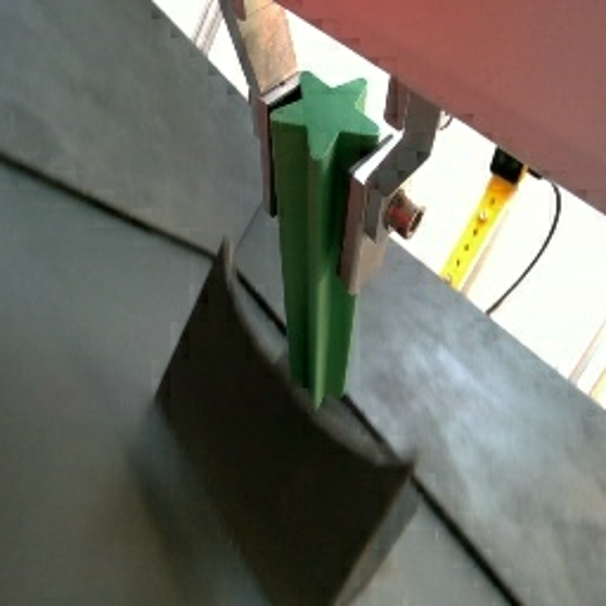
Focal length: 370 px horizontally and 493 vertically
Relative to the camera, pixel (x=448, y=171) sits at a depth of 57.8 cm.
From the lens, pixel (x=138, y=564) is about 12.6 cm away.
For pixel (x=254, y=422) versus pixel (x=304, y=105), closer to the camera is pixel (x=304, y=105).
Of pixel (x=121, y=143) and pixel (x=536, y=536), the camera is farther from pixel (x=121, y=143).
From where the picture was taken, pixel (x=422, y=424) is about 36.5 cm away.
